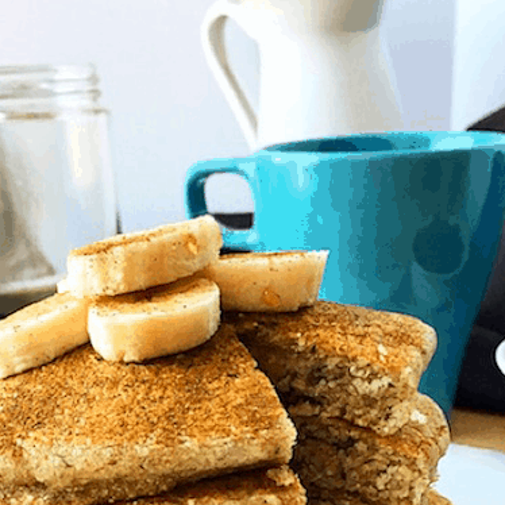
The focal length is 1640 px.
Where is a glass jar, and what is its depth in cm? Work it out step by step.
Location: (26, 178)
Endpoints: (12, 311), (37, 65)
Size in pixels = sqrt((37 - 12)^2 + (311 - 65)^2) = 247 px
Physical size: about 9.0 cm
Depth = focal length * physical size / size in pixels = 1640 * 9.0 / 247 = 59.8 cm
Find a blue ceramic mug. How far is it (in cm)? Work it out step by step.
Location: (384, 223)
Endpoints: (195, 164), (492, 263)
Size in pixels = sqrt((492 - 195)^2 + (263 - 164)^2) = 313 px
Physical size: about 9.5 cm
Depth = focal length * physical size / size in pixels = 1640 * 9.5 / 313 = 49.8 cm
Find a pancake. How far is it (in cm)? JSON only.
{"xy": [99, 431], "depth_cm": 34.2}
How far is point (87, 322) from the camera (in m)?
0.377
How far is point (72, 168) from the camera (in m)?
0.605
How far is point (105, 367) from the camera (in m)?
0.365
